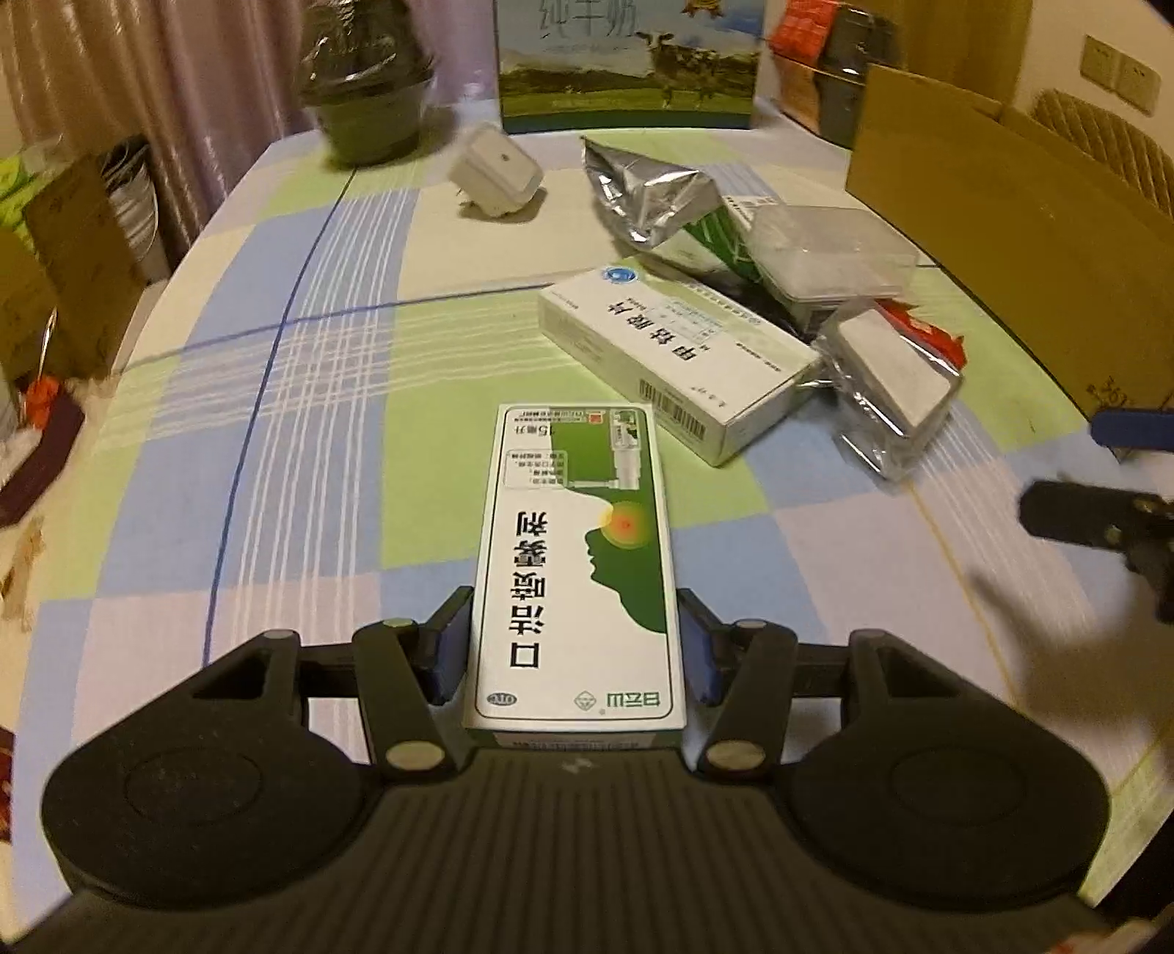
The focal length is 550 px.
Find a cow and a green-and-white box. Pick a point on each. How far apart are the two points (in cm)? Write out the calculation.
Cow: at (679, 67), depth ≈ 43.6 cm
Green-and-white box: at (577, 643), depth ≈ 13.2 cm
Gap in the image plane ≈ 45.5 cm
Depth gap = 43.6 - 13.2 = 30.4 cm
Distance = √(gap in the image plane² + depth gap²) = √(45.5² + 30.4²) = 54.7 cm
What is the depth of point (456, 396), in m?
0.243
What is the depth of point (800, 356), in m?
0.222
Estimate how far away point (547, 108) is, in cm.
45.3
